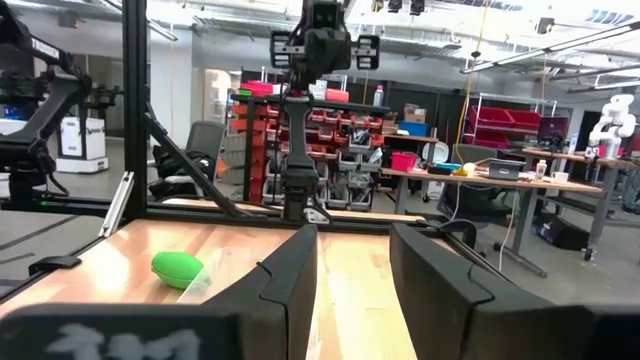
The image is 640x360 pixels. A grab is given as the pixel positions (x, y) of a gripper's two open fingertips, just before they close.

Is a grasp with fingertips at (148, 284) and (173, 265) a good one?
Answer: Yes

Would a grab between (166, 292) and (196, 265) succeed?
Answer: Yes

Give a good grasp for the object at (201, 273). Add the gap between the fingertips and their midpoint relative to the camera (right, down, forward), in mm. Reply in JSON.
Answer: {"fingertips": [[161, 285], [211, 267]], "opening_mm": 79, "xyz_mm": [-197, 141, 475]}

